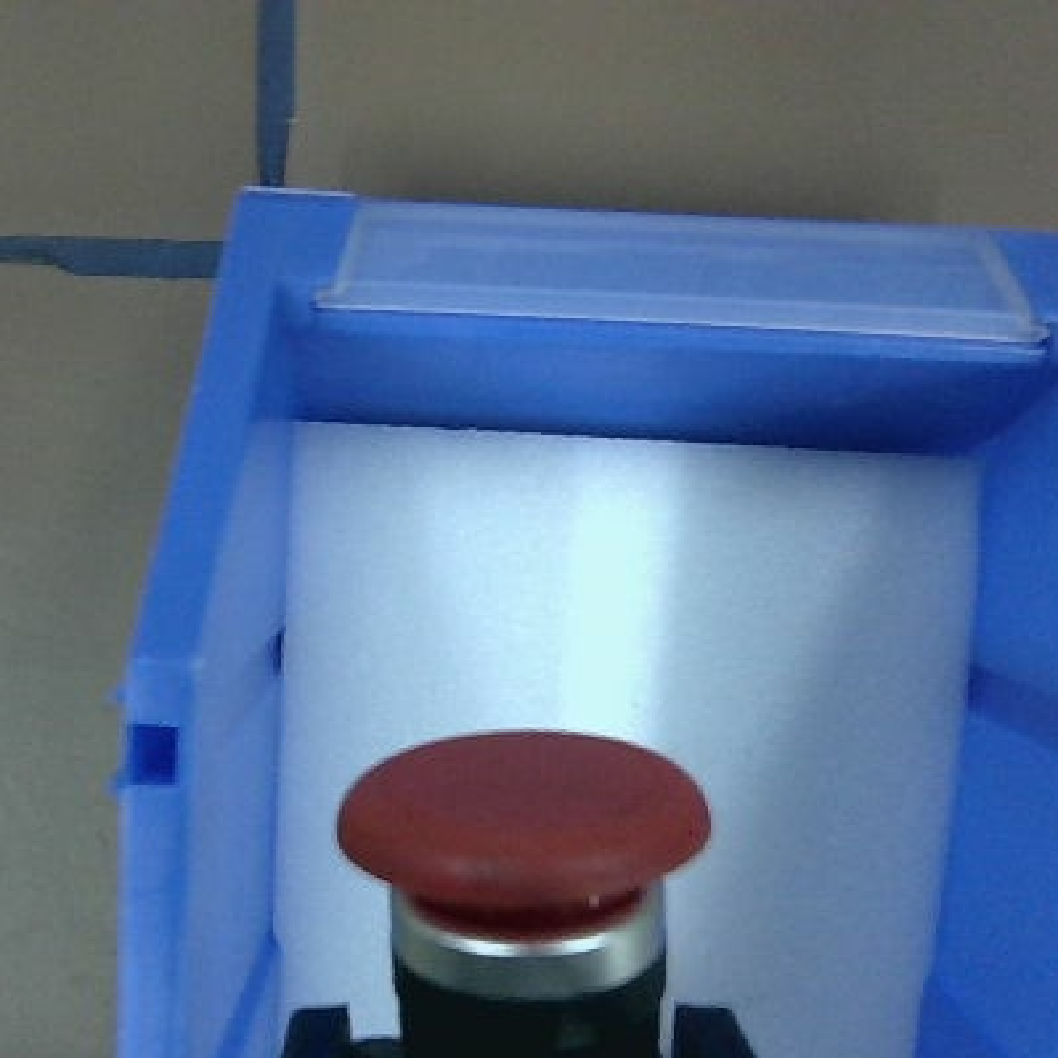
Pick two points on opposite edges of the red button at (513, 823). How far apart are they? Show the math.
Real size ≈ 4.2 cm
Endpoints: (340, 823), (709, 823)
Size in pixels = 709 − 340 = 369 px
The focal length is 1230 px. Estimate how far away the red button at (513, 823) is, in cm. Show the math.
Depth = focal length × real size / size in pixels = 1230 × 4.2 / 369 = 14.0 cm
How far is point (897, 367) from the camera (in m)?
0.27
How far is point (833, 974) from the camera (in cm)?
32.1
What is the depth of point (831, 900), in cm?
31.8
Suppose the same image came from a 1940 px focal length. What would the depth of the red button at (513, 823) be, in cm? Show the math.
Depth = focal length × real size / size in pixels = 1940 × 4.2 / 369 = 22.1 cm
